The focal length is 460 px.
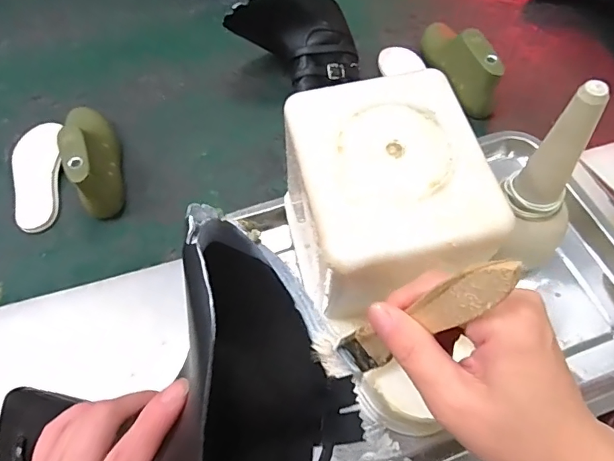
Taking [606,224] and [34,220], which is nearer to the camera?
[606,224]

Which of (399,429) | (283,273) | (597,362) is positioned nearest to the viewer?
(283,273)

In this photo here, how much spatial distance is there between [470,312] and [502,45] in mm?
668

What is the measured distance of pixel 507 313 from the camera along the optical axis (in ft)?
0.605

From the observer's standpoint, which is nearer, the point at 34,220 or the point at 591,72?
the point at 34,220

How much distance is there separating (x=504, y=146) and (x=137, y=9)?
25.29 inches

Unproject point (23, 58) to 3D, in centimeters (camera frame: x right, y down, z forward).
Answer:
(-43.8, -26.6, 71.0)

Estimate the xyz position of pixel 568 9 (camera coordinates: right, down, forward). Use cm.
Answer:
(40.8, -34.4, 71.6)

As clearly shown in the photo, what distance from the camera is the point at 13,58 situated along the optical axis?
0.707m

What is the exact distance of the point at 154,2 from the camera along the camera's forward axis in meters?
0.788

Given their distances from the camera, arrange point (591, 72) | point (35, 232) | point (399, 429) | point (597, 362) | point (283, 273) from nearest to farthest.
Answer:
point (283, 273), point (399, 429), point (597, 362), point (35, 232), point (591, 72)

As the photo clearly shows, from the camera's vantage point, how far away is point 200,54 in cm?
71.6

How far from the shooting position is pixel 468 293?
0.596ft

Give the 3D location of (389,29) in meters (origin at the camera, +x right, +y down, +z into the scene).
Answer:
(0.132, -0.323, 0.737)

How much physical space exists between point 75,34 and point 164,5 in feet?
0.507

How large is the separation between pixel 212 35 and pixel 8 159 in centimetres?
35.2

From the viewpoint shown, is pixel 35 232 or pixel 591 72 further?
pixel 591 72

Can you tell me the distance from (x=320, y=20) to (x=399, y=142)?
14.24 inches

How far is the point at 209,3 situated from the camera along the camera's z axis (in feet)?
2.586

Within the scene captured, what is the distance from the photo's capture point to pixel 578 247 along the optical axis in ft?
1.532

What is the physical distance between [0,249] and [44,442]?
380 mm

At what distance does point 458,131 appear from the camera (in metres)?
0.326

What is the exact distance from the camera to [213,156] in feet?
1.993
